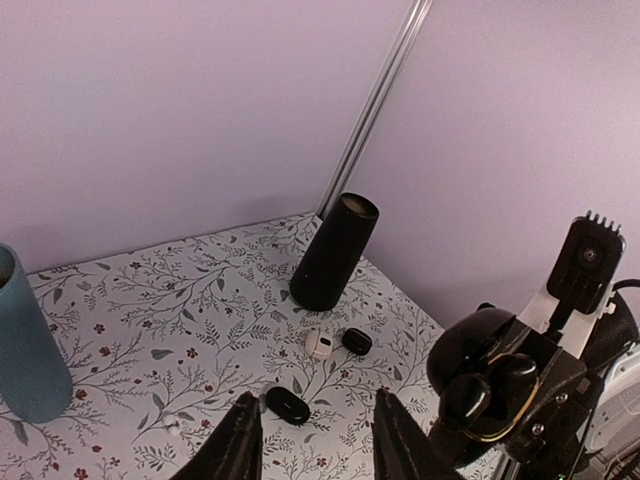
does pixel (204, 425) sit further than 0.76m away from the lens
a: Yes
b: No
Answer: b
which of pixel (289, 350) and pixel (278, 250) does the camera see from farther away
a: pixel (278, 250)
b: pixel (289, 350)
Answer: a
Say which is more distant from the camera: pixel (293, 341) or pixel (381, 427).
a: pixel (293, 341)
b: pixel (381, 427)
Answer: a
